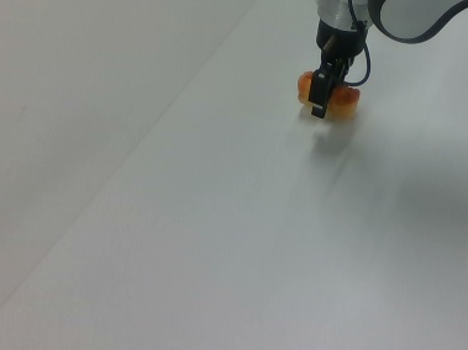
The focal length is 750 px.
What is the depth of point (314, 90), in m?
1.141
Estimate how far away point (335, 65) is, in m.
1.134
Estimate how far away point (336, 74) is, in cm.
115.7
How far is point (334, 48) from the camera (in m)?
1.115
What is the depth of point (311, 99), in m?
1.158
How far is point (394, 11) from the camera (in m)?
0.936
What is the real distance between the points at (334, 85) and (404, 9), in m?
0.253
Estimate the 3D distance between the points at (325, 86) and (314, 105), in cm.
6.7
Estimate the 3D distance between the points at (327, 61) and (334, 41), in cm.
3.8
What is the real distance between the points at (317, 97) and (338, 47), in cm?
9.0
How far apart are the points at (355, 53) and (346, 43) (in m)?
0.028
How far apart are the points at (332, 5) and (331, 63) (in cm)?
10.3
